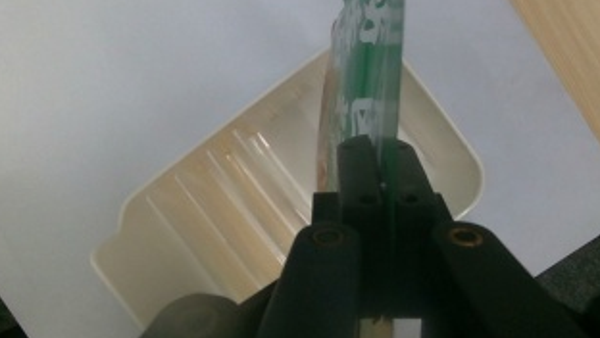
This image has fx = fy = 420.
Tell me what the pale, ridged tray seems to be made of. It seems to be made of plastic.
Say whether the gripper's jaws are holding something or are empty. The jaws are holding a thin, green and clear packet.
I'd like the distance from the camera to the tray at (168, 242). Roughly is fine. The camera is 33 centimeters from the tray at (168, 242).
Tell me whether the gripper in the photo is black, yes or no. Yes, the gripper is black.
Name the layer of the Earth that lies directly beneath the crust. The mantle
